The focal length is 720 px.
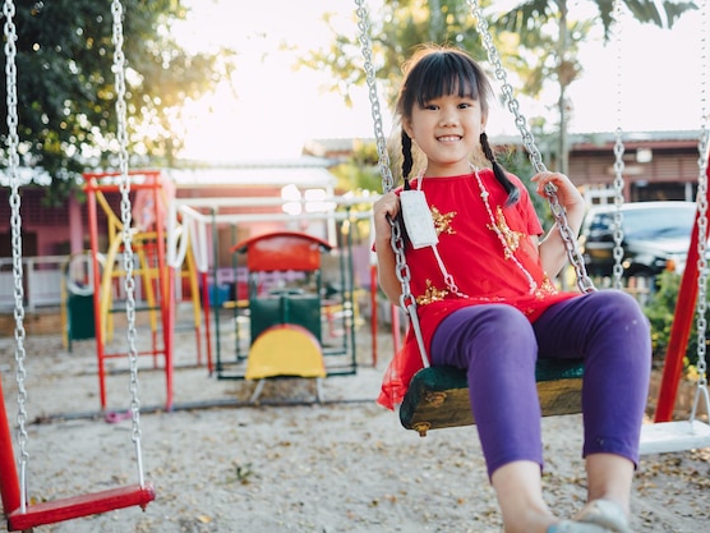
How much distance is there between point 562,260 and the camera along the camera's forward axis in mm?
2049

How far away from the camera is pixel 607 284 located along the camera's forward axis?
551 centimetres

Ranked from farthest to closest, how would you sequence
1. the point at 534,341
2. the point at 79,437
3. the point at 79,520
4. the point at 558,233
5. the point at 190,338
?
the point at 190,338
the point at 79,437
the point at 79,520
the point at 558,233
the point at 534,341

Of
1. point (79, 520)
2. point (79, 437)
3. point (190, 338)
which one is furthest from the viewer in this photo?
point (190, 338)

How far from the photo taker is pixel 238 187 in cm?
1349

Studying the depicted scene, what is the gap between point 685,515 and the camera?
2.65 metres

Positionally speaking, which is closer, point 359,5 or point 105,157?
point 359,5

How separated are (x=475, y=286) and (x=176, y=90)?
7.54 m

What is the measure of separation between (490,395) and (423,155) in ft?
3.18

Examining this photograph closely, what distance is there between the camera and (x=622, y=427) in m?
1.36

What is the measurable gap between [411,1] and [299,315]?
473 cm

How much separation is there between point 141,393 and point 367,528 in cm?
329

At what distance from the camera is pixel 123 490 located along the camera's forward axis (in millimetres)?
2067

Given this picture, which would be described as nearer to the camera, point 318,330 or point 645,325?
point 645,325

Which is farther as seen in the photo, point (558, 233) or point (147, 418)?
point (147, 418)

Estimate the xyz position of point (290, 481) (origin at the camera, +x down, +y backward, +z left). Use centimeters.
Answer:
(97, -328, 29)

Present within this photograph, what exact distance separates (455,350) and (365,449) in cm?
240

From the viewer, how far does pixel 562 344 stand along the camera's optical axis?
1583 millimetres

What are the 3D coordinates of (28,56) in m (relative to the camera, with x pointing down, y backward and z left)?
(-1.93, -6.68, 3.01)

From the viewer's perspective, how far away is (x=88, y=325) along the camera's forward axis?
8.54m

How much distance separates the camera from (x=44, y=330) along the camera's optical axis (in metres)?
10.3

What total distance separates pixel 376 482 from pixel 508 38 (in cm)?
786

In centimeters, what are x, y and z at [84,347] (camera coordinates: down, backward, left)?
(96, -868, 324)
